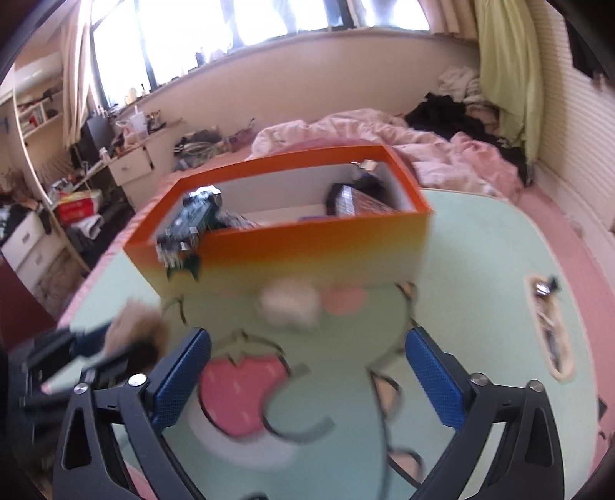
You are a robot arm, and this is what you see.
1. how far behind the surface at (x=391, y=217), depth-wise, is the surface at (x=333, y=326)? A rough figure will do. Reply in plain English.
I'd say 3 centimeters.
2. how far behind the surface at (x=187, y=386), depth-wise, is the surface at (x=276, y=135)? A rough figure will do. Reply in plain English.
I'd say 59 centimeters.
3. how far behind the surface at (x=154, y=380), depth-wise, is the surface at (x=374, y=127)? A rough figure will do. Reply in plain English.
I'd say 54 centimeters.
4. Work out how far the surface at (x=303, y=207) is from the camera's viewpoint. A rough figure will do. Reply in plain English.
Somewhere near 26 centimeters.
